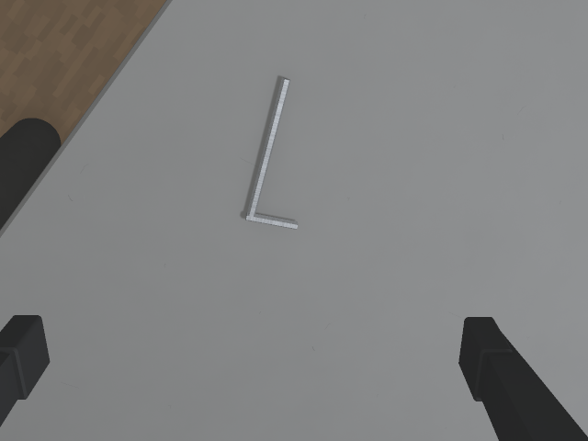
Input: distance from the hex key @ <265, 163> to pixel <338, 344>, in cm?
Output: 14 centimetres
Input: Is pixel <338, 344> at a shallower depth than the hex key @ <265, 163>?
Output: no
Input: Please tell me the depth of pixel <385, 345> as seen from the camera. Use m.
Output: 0.39 metres
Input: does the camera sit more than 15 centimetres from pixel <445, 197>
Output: yes
